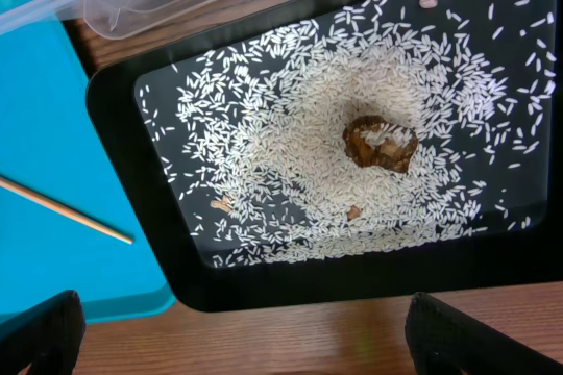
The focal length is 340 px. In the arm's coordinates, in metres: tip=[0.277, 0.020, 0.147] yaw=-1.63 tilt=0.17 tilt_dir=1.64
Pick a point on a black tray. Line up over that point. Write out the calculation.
Black tray: pixel (532, 255)
Where the gripper would land: (281, 142)
Gap right in the image: about 0.167 m
Gap up in the image: about -0.061 m
Image right, in the arm's axes = (cos(yaw), sin(yaw)) = (cos(-1.63), sin(-1.63)) = (-0.059, -0.998)
Image up, in the arm's axes = (-sin(yaw), cos(yaw)) = (0.998, -0.059)
Move = gap right * image right + gap up * image up = 0.167 * (-0.059, -0.998) + (-0.061) * (0.998, -0.059) = (-0.071, -0.163) m
Goal = tip + move = (0.277, 0.020) + (-0.071, -0.163) = (0.206, -0.143) m
Length of the move = sqrt((-0.071)^2 + (-0.163)^2) = 0.178 m
Lined up to begin with (within 0.02 m)? 0.178 >= 0.02, so no
